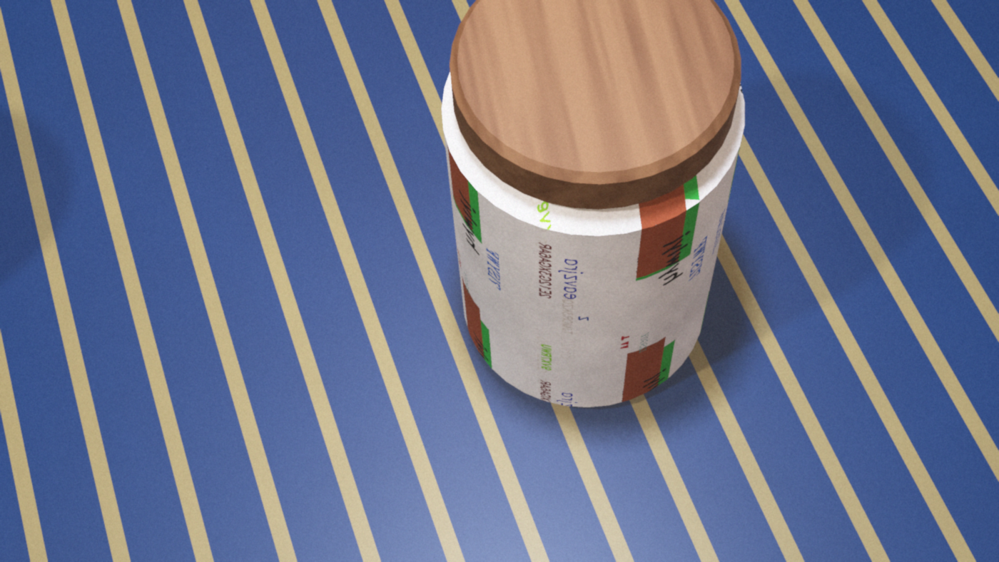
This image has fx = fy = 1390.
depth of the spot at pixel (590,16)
34.3 cm
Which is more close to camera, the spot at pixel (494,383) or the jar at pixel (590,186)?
the jar at pixel (590,186)
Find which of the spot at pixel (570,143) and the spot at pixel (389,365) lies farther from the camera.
the spot at pixel (389,365)
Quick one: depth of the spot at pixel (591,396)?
41.8 cm
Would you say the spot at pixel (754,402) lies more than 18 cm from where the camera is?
yes
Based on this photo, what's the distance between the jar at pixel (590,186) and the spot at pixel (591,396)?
11.1 cm
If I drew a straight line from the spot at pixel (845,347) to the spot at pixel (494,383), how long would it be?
11.1 cm
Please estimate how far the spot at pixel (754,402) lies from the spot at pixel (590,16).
14.6 cm
